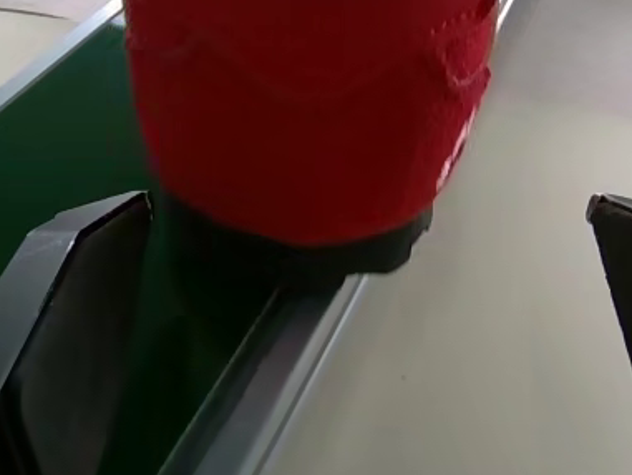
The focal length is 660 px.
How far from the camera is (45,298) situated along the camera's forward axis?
0.223ft

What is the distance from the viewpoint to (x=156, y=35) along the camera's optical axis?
8.7cm

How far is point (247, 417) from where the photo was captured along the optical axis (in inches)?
4.04

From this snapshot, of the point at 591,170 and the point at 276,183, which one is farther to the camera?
the point at 591,170

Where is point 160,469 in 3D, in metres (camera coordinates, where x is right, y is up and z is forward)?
(-0.022, -0.033, 0.096)

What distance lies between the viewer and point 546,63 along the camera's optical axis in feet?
0.883

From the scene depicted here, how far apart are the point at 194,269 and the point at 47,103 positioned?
0.205ft

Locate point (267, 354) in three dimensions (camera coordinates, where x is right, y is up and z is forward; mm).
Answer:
(-8, -19, 110)

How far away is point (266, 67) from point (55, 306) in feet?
0.125

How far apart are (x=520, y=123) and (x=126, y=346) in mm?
188

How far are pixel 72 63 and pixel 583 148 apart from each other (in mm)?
175

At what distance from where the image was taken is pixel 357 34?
0.079 meters

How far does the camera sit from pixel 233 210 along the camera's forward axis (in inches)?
4.11

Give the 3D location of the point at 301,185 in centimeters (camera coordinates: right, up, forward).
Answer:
(-0.2, 0.8, 9.7)

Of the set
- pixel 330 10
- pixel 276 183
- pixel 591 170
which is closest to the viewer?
pixel 330 10

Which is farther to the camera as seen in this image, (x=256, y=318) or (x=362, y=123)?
(x=256, y=318)

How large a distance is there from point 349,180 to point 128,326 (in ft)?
0.133

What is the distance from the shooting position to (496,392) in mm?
171

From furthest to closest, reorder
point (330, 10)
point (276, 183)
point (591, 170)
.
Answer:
point (591, 170) > point (276, 183) > point (330, 10)

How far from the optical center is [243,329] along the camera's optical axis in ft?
0.368

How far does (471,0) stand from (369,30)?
0.017 meters

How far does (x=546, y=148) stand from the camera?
0.235m
